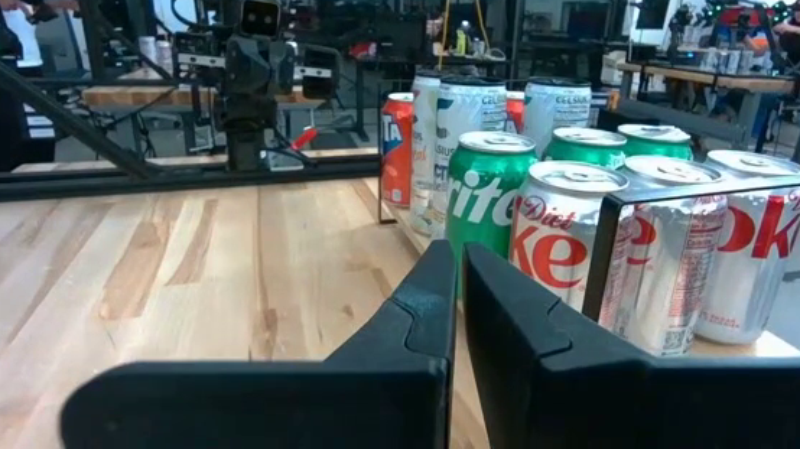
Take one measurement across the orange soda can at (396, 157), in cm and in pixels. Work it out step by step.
True size: about 12.1 cm
Edge pixels: (395, 204), (398, 93)
Size in the image = sqrt((398 - 395)^2 + (204 - 93)^2) = 111 px
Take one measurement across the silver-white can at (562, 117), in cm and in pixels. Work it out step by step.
True size: about 5.2 cm
Edge pixels: (524, 115), (587, 119)
Size in the image = sqrt((587 - 524)^2 + (119 - 115)^2) = 63 px
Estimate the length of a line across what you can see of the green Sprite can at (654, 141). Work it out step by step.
True size: about 4.6 cm
Edge pixels: (626, 140), (688, 143)
Size in the image = sqrt((688 - 626)^2 + (143 - 140)^2) = 62 px
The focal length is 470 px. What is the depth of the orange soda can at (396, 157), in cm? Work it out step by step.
Depth = focal length * true size / size in the image = 470 * 12.1 / 111 = 51.2 cm
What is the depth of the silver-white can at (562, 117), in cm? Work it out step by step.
Depth = focal length * true size / size in the image = 470 * 5.2 / 63 = 38.8 cm
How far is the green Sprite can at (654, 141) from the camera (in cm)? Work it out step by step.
Depth = focal length * true size / size in the image = 470 * 4.6 / 62 = 34.9 cm
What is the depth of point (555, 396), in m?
0.054
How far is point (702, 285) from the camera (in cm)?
28.7
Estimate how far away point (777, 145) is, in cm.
336.7
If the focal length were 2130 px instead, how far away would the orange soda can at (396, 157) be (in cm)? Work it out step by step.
Depth = focal length * true size / size in the image = 2130 * 12.1 / 111 = 232.2 cm
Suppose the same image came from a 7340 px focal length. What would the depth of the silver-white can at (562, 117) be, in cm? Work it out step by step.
Depth = focal length * true size / size in the image = 7340 * 5.2 / 63 = 605.8 cm
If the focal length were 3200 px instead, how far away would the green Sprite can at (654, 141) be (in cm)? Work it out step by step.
Depth = focal length * true size / size in the image = 3200 * 4.6 / 62 = 237.4 cm
